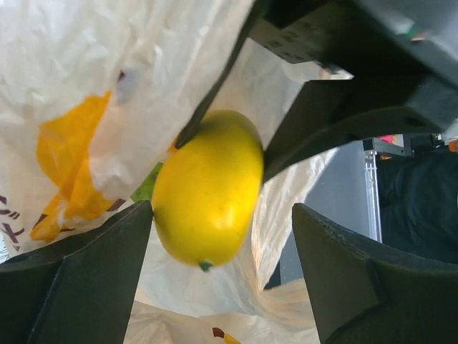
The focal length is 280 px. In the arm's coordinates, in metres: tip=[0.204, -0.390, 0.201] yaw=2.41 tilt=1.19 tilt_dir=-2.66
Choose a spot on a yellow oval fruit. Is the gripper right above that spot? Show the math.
Yellow oval fruit: at (207, 185)
Spot straight below the gripper: (220, 208)
Error right in the picture ≈ -0.013 m
Error up in the picture ≈ 0.011 m
Picture right, in the arm's axes = (cos(yaw), sin(yaw)) = (cos(2.41), sin(2.41)) = (-0.744, 0.668)
Picture up, in the arm's axes = (-sin(yaw), cos(yaw)) = (-0.668, -0.744)
Move = error right · picture right + error up · picture up = -0.013 · (-0.744, 0.668) + 0.011 · (-0.668, -0.744) = (0.002, -0.017) m
New position = tip + move = (0.204, -0.390) + (0.002, -0.017) = (0.206, -0.407) m
Length of the move = √(0.002² + (-0.017)²) = 0.017 m
Lined up (within 0.02 m)? 0.017 < 0.02, so yes
